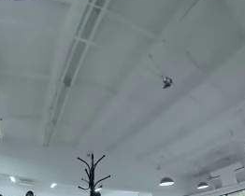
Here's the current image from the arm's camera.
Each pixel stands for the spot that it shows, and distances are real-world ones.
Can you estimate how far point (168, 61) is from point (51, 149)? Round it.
Approximately 533 centimeters
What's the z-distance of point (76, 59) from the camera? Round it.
Approximately 325 centimeters
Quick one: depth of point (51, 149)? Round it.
Approximately 522 centimeters
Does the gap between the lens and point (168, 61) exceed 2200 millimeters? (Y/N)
Y
